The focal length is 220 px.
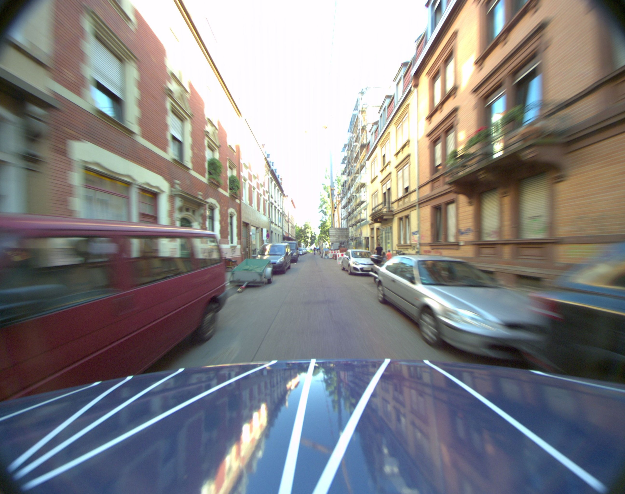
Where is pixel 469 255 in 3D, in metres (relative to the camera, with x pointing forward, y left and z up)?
(8.81, -6.26, -0.25)

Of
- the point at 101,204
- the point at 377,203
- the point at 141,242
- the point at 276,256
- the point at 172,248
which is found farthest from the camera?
the point at 377,203

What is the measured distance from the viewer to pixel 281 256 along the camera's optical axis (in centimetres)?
1350

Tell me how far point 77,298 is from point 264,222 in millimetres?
24223

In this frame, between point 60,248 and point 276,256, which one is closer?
point 60,248

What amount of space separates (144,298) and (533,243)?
30.1 ft

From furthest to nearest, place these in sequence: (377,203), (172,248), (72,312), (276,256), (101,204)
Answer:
(377,203), (276,256), (101,204), (172,248), (72,312)

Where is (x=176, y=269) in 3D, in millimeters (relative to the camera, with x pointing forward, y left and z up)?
(4451, 2792, -407)

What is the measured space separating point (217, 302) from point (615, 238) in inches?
322

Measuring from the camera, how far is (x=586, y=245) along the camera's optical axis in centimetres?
504

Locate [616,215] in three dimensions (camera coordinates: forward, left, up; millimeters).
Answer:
(4532, -6251, 699)

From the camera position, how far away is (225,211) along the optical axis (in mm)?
14374

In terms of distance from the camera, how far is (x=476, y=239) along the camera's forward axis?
27.5ft

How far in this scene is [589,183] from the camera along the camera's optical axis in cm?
496

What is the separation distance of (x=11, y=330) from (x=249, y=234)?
19.0 metres

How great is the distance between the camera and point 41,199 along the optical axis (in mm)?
4634

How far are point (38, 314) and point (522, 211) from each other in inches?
400

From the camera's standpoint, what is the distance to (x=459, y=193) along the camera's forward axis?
8442 millimetres

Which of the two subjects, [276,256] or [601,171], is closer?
[601,171]

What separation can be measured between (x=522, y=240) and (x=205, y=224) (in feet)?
43.2

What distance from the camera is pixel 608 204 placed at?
4.65 m

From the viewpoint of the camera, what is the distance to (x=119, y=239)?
238cm

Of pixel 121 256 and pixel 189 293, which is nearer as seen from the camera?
pixel 121 256
